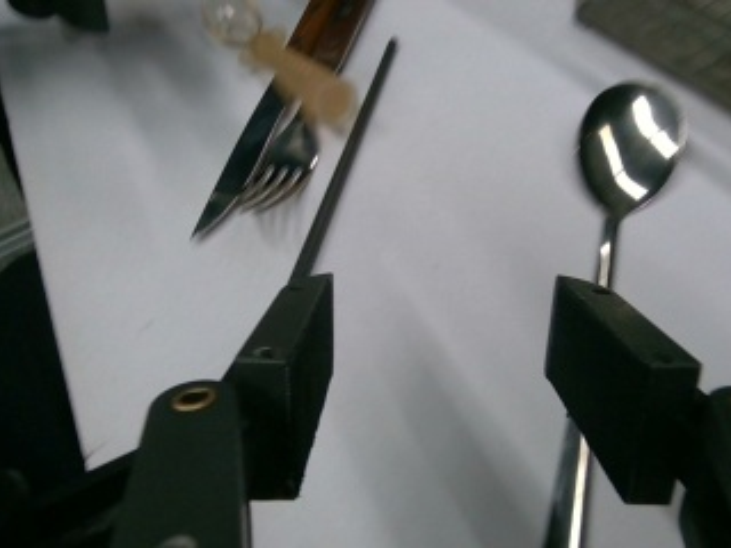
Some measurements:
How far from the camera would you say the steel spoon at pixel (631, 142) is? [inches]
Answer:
6.7 in
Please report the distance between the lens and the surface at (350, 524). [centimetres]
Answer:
13.6 cm
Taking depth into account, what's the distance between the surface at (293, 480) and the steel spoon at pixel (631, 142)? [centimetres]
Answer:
16.3 cm
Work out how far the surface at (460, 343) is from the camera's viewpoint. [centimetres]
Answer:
15.8 cm
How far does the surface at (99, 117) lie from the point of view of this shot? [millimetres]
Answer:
258 mm
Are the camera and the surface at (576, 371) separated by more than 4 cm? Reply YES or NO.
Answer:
YES
